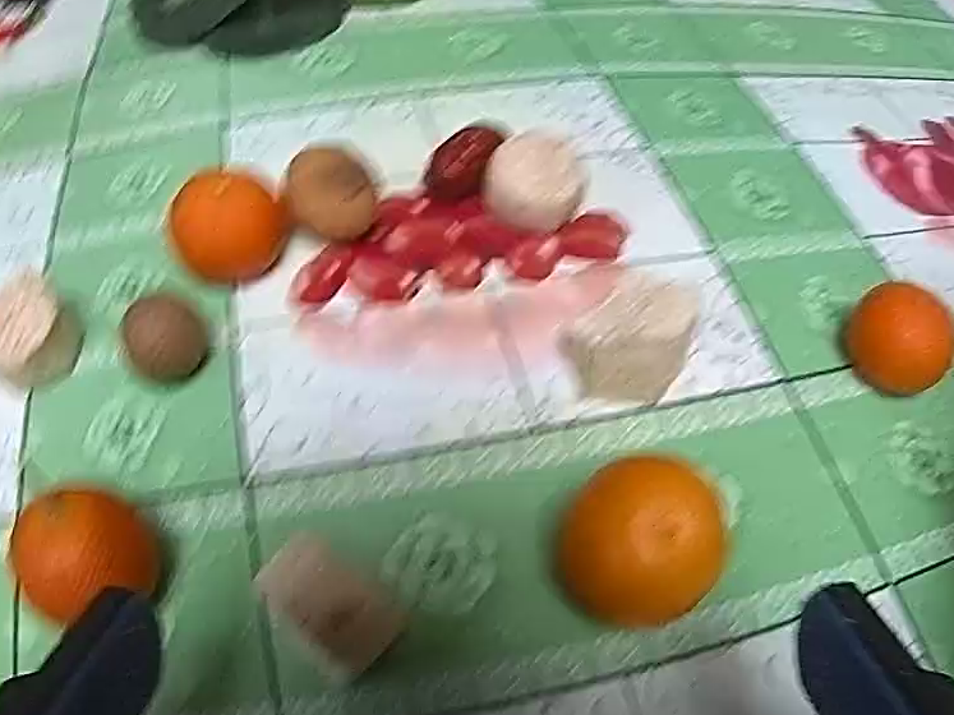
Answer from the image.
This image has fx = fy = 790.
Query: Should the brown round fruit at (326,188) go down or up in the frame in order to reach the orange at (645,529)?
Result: down
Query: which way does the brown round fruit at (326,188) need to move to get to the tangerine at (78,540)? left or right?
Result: left
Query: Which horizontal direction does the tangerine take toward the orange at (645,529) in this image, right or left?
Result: right
